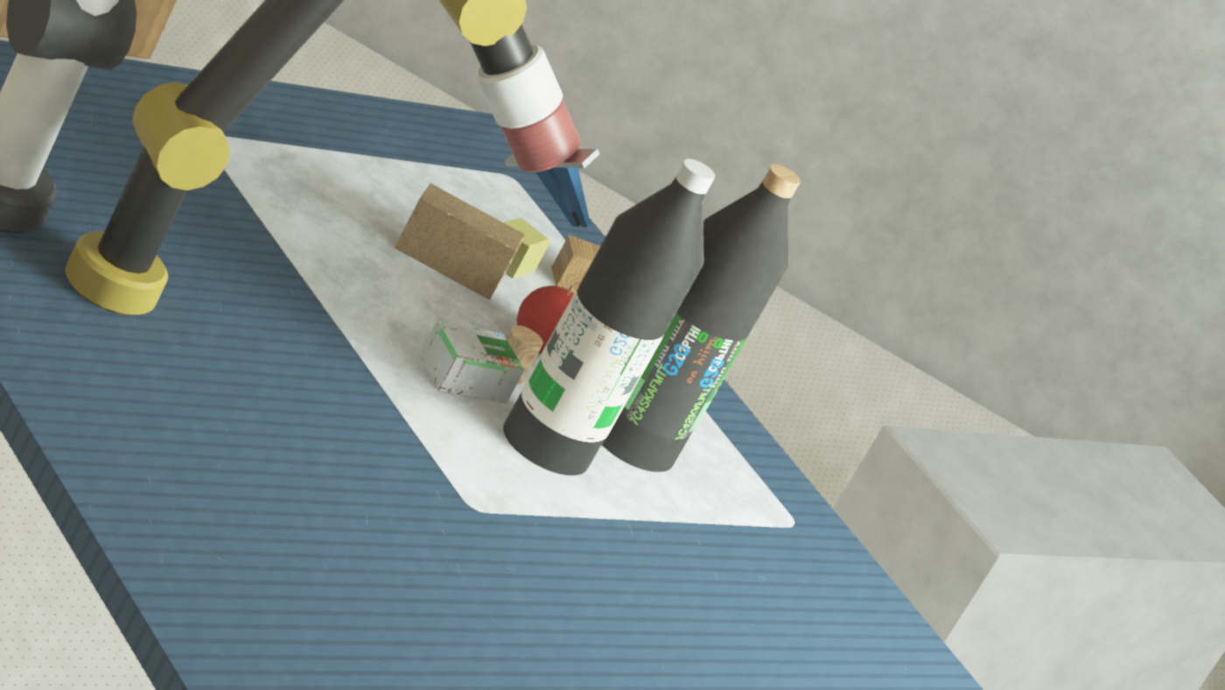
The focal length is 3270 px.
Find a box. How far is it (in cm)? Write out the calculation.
Location: (459, 241)
Endpoints: (411, 215), (508, 267)
Size in the image = sqrt((508 - 411)^2 + (267 - 215)^2) = 110 px
Actual size: about 10.7 cm
Depth = focal length * actual size / size in the image = 3270 * 10.7 / 110 = 318.1 cm
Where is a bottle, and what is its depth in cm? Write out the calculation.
Location: (708, 325)
Endpoints: (643, 470), (780, 166)
Size in the image = sqrt((780 - 643)^2 + (470 - 166)^2) = 333 px
Actual size: about 31.9 cm
Depth = focal length * actual size / size in the image = 3270 * 31.9 / 333 = 313.3 cm
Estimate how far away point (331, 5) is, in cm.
275.1
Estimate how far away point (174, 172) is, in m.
2.775
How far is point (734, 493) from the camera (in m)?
3.092
